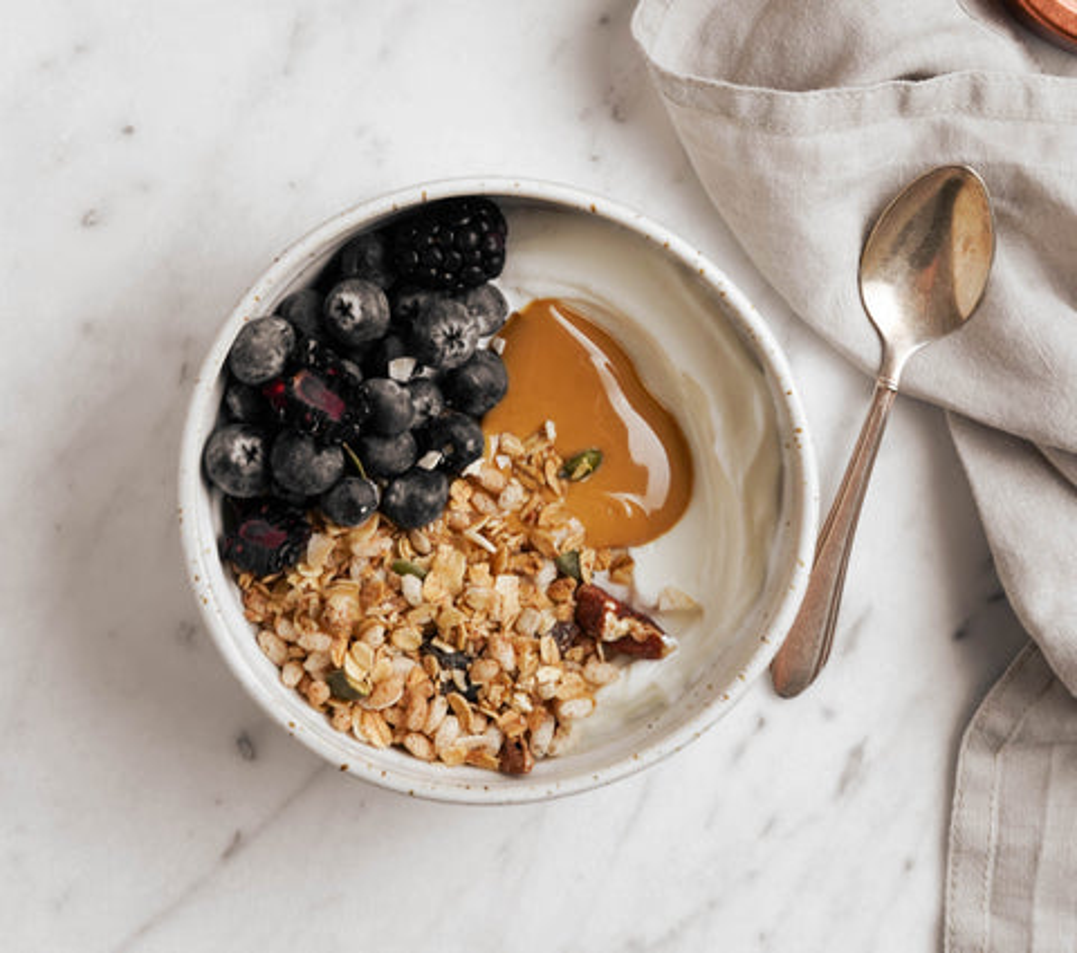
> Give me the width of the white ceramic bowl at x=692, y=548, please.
146 millimetres
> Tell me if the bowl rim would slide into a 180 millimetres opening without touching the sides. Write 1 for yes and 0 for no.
1
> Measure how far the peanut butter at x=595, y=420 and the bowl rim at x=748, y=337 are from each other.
43 millimetres
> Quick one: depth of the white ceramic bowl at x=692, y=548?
383 millimetres
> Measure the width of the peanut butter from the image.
40 millimetres
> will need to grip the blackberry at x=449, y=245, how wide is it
20 millimetres
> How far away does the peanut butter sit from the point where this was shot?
374 millimetres
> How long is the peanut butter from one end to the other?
64 millimetres
